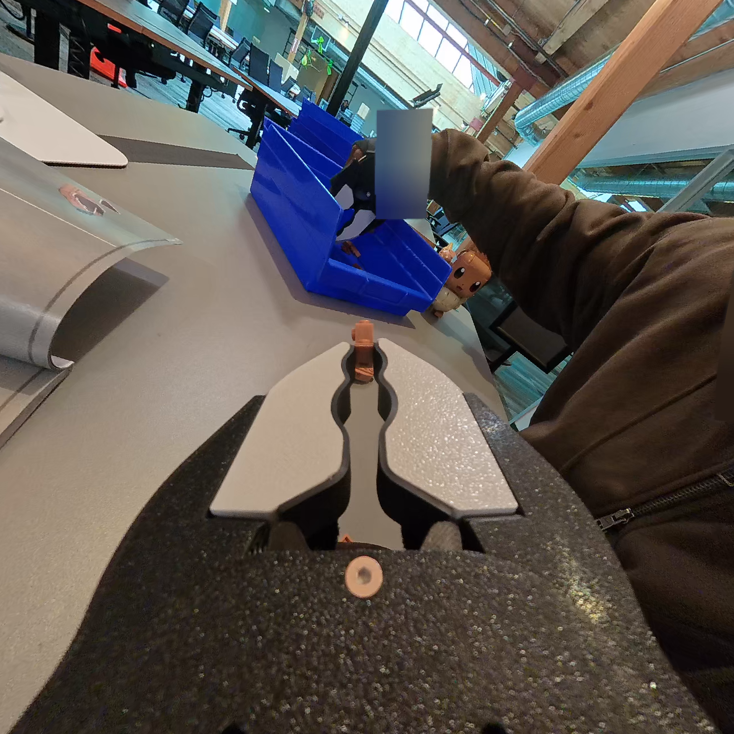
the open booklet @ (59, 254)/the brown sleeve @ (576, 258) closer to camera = the open booklet
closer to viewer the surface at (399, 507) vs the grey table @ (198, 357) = the surface at (399, 507)
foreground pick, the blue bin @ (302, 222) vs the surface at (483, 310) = the blue bin @ (302, 222)
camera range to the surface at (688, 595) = 8.3 inches
